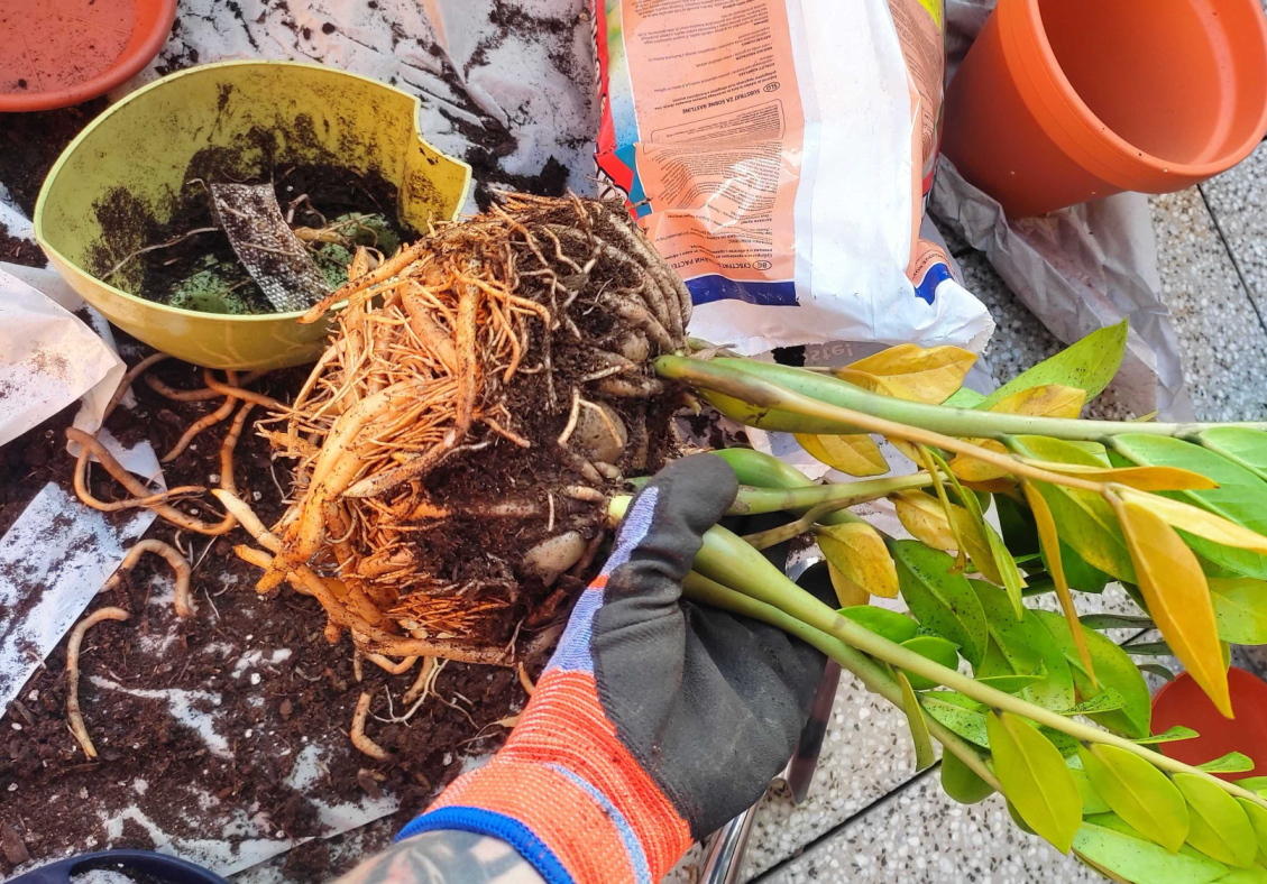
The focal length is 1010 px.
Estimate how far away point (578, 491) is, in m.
0.378
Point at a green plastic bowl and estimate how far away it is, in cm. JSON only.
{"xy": [244, 134], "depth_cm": 52.9}
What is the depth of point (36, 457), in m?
0.516
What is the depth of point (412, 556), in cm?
37.7
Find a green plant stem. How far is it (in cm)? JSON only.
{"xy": [838, 655], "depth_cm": 37.8}
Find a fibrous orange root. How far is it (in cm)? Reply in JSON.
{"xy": [74, 674], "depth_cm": 49.3}
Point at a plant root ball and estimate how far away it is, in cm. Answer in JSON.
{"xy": [475, 422], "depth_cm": 36.7}
